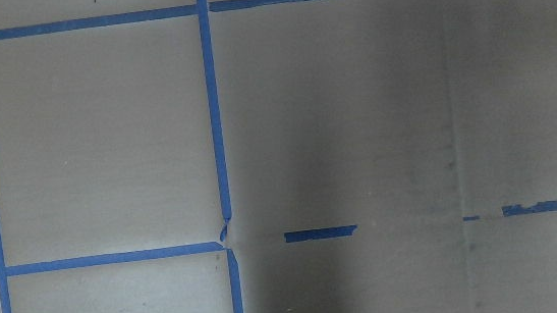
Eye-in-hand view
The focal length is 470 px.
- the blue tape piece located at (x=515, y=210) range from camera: 48.2 cm
